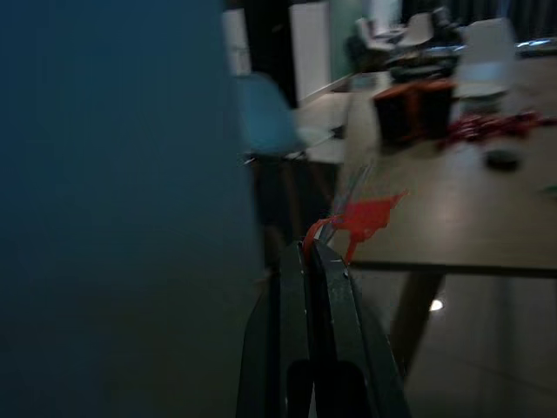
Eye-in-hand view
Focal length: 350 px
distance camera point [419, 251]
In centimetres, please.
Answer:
36.6 cm
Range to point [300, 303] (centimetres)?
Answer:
7.9 cm
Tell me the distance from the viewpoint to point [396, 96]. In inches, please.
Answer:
23.3 in
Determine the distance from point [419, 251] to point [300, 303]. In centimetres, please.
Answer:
32.0 cm
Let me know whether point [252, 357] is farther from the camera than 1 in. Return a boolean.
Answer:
True
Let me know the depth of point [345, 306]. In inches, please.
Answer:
3.0 in
